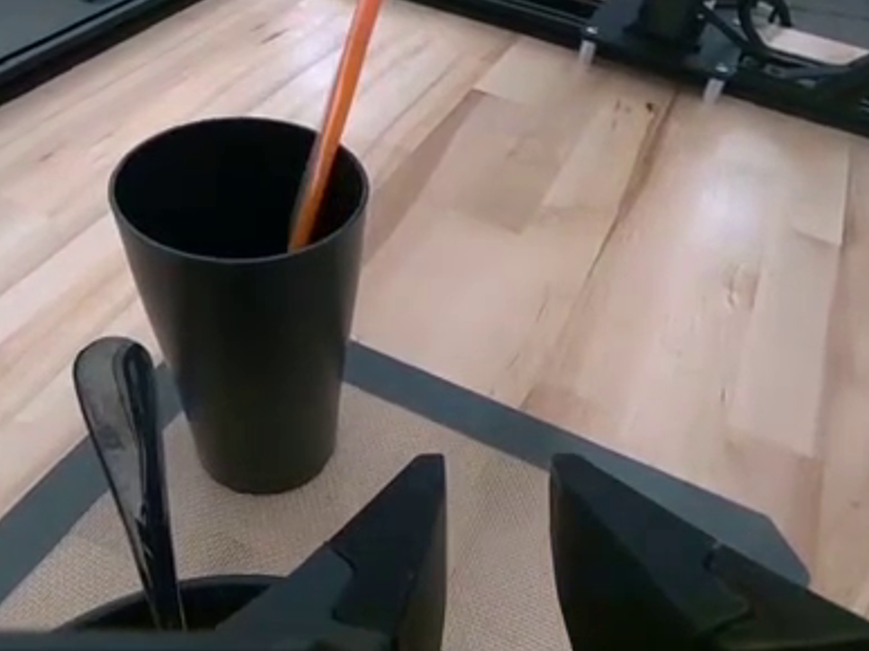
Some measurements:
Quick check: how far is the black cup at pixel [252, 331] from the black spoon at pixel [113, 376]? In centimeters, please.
4.4
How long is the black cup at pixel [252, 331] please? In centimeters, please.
14.3
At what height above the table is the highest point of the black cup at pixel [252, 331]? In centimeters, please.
13.1
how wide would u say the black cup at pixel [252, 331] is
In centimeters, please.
6.4
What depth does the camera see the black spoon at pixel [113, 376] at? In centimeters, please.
19.1
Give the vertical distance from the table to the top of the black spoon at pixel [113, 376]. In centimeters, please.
11.5
